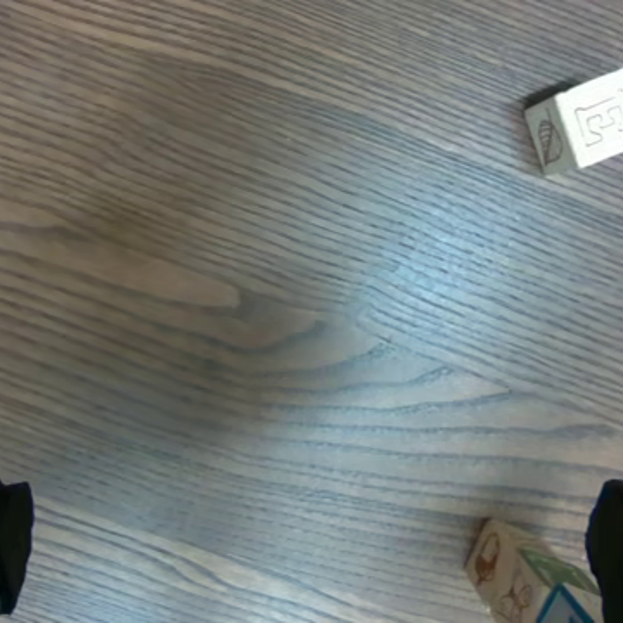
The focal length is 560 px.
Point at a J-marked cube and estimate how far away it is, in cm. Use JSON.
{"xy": [585, 123], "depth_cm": 21.6}
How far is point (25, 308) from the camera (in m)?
0.250
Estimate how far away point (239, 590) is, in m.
0.269
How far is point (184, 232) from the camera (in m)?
0.248
